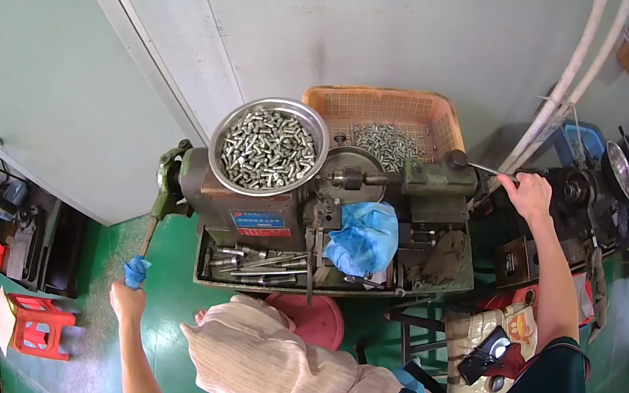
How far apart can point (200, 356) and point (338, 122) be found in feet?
2.243

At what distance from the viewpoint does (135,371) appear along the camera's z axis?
10.69 inches

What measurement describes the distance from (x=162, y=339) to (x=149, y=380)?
1.188 meters

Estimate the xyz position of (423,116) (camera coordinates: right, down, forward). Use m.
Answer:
(0.324, -0.233, 0.742)

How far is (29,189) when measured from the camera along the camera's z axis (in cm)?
130.2

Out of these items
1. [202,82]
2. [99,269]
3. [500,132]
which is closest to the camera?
[202,82]

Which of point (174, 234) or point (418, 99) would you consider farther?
point (174, 234)

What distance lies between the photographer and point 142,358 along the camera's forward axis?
11.85 inches

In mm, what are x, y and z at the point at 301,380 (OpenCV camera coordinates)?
(-12, 262, 330)

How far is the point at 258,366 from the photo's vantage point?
1.151 ft

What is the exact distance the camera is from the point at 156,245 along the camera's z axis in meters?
1.359

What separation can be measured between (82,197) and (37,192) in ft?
3.296

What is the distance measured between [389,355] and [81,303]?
188.6 centimetres

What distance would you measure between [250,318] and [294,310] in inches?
18.99

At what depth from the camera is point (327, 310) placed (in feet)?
2.901

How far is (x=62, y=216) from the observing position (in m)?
1.281

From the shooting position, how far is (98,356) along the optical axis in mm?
1077

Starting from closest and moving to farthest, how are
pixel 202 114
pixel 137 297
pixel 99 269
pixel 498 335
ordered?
pixel 137 297 < pixel 498 335 < pixel 202 114 < pixel 99 269

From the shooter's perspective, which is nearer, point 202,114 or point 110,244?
point 202,114

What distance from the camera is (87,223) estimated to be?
1.411 meters

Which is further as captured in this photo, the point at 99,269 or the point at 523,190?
the point at 99,269

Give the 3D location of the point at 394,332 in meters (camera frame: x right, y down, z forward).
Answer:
(0.403, 0.651, 1.179)

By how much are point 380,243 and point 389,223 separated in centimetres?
4.0
